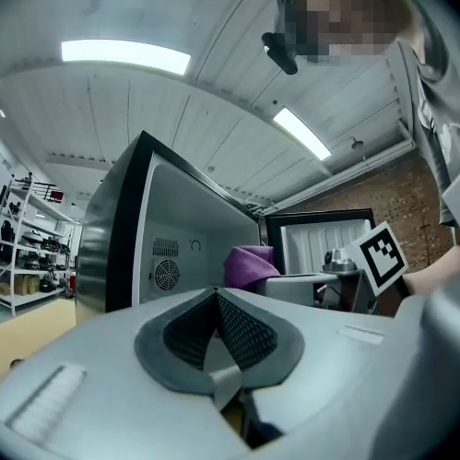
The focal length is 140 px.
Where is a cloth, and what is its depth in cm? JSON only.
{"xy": [249, 265], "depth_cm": 17.9}
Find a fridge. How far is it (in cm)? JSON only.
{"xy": [150, 256], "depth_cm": 33.8}
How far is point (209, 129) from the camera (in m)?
1.737
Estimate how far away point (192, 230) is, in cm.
44.7
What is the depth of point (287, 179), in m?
2.778
